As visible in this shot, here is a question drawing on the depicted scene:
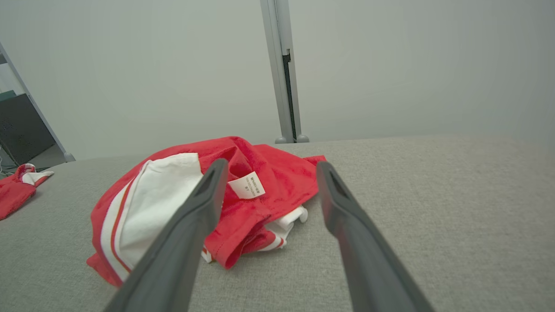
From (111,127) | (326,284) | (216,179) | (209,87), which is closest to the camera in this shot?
(216,179)

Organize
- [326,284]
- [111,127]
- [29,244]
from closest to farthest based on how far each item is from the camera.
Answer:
1. [326,284]
2. [29,244]
3. [111,127]

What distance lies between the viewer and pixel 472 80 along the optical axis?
0.560 metres

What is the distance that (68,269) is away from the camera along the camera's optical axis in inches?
9.10

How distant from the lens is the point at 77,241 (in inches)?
10.51

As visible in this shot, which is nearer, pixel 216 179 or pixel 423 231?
pixel 216 179

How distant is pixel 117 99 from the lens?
0.765m

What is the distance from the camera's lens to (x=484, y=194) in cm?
24.1

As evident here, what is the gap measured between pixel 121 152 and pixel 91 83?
10.72 inches

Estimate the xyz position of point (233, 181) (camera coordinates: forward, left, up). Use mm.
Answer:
(223, 44, -25)

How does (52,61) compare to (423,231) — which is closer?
(423,231)

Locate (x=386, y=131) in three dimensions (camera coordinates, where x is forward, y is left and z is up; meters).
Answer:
(0.670, -0.321, 0.072)

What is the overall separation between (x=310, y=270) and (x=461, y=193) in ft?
0.630

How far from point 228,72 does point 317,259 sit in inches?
23.31

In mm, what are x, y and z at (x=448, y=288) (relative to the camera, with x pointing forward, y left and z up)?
(167, -130, -100)

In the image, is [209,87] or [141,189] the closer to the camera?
[141,189]

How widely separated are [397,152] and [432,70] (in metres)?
0.376

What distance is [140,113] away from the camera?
0.776 meters

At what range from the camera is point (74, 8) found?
2.064 feet

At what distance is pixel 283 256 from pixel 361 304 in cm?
16.0

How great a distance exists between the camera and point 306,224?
23.8 cm

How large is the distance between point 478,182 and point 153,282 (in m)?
0.336

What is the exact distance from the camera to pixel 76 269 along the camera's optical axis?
23.0 centimetres
